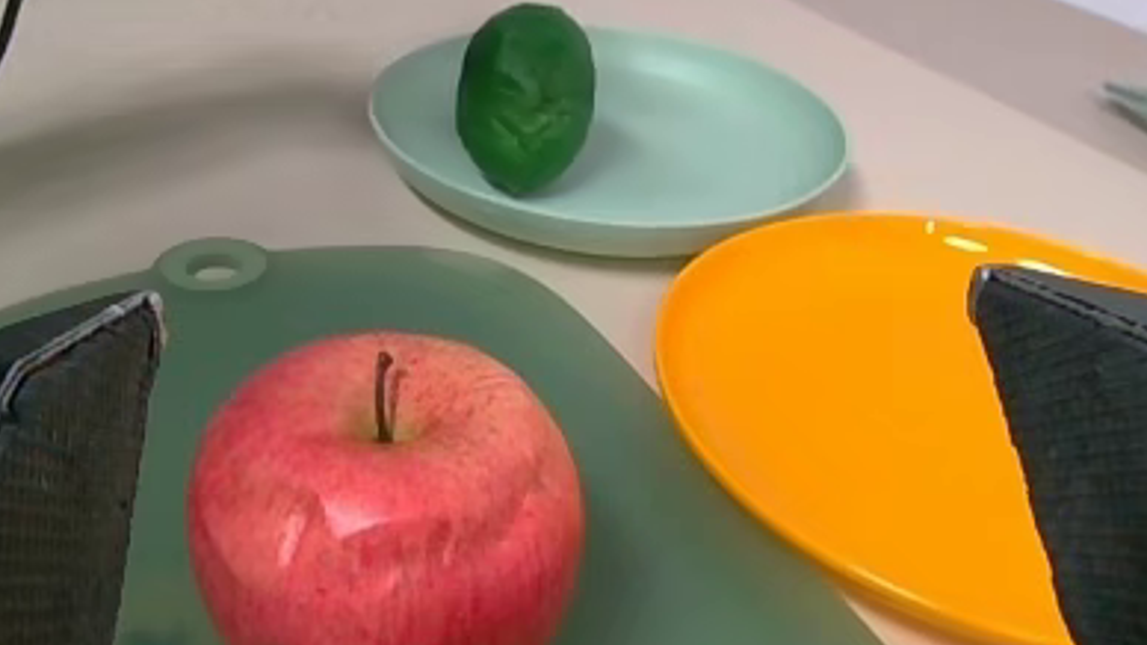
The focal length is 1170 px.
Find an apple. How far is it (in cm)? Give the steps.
Location: (385, 516)
Opposite edges: (190, 535), (580, 535)
Size in the image = 580 - 190 = 390 px
True size ≈ 7.5 cm
Distance = focal length × true size / size in the image = 1170 × 7.5 / 390 = 22.5 cm
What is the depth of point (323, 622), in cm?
20.7
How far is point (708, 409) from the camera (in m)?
0.338
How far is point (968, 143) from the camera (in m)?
0.537
